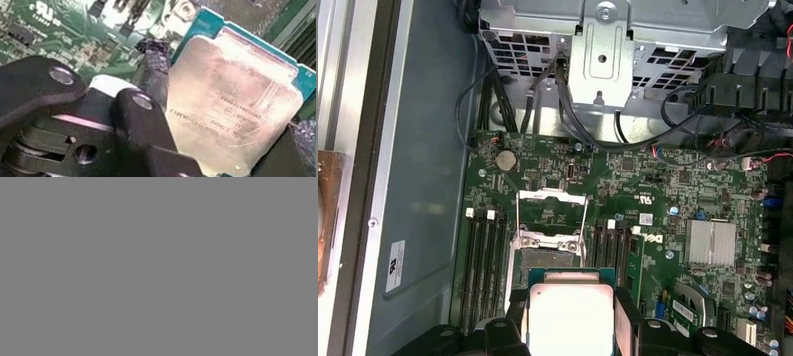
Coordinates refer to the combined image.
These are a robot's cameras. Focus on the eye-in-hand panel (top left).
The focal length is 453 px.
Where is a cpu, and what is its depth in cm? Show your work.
Position in the image: (238, 117)
Edge pixels: (169, 69), (278, 135)
Size in pixels = sqrt((278 - 169)^2 + (135 - 69)^2) = 127 px
Actual size ≈ 4.3 cm
Distance from the camera = focal length * actual size / size in pixels = 453 * 4.3 / 127 = 15.3 cm
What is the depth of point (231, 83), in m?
0.139
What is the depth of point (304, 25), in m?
0.275
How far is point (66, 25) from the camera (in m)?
0.280
